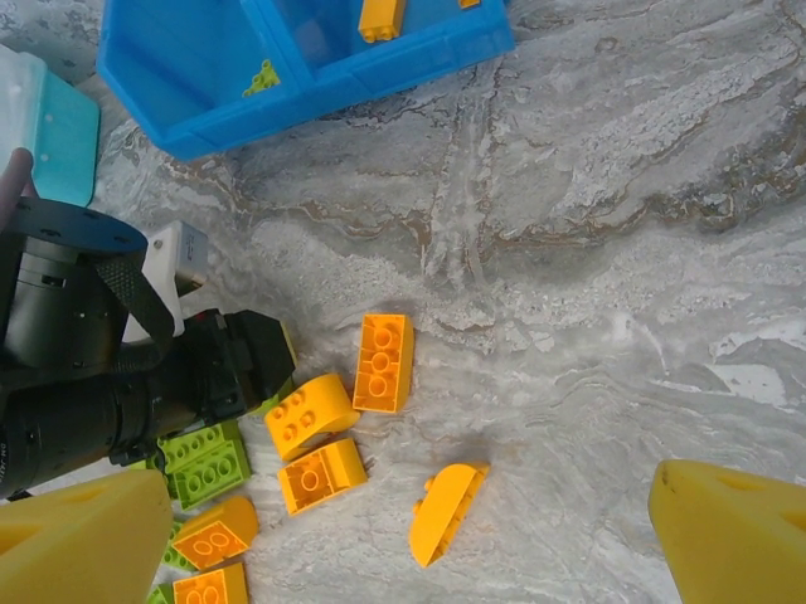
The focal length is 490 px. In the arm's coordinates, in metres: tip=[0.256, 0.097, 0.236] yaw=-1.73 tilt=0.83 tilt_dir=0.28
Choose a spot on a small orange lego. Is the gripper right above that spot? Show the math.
Small orange lego: at (217, 535)
Where the gripper would land: (569, 458)
Offset right in the picture ≈ -0.241 m
Offset up in the picture ≈ -0.050 m
Picture right, in the arm's axes = (cos(yaw), sin(yaw)) = (cos(-1.73), sin(-1.73)) = (-0.159, -0.987)
Picture up, in the arm's axes = (-sin(yaw), cos(yaw)) = (0.987, -0.159)
Move = offset right × picture right + offset up × picture up = -0.241 × (-0.159, -0.987) + (-0.050) × (0.987, -0.159) = (-0.011, 0.246) m
New position = tip + move = (0.256, 0.097) + (-0.011, 0.246) = (0.245, 0.343) m
Distance to move = √((-0.011)² + 0.246²) = 0.246 m
Lined up (within 0.02 m)? 0.246 ≥ 0.02, so no
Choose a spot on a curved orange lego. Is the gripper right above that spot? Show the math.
Curved orange lego: at (451, 490)
Where the gripper would land: (569, 458)
Offset right in the picture ≈ -0.062 m
Offset up in the picture ≈ -0.016 m
Picture right, in the arm's axes = (cos(yaw), sin(yaw)) = (cos(-1.73), sin(-1.73)) = (-0.159, -0.987)
Picture up, in the arm's axes = (-sin(yaw), cos(yaw)) = (0.987, -0.159)
Move = offset right × picture right + offset up × picture up = -0.062 × (-0.159, -0.987) + (-0.016) × (0.987, -0.159) = (-0.006, 0.064) m
New position = tip + move = (0.256, 0.097) + (-0.006, 0.064) = (0.250, 0.161) m
Distance to move = √((-0.006)² + 0.064²) = 0.064 m
Lined up (within 0.02 m)? 0.064 ≥ 0.02, so no
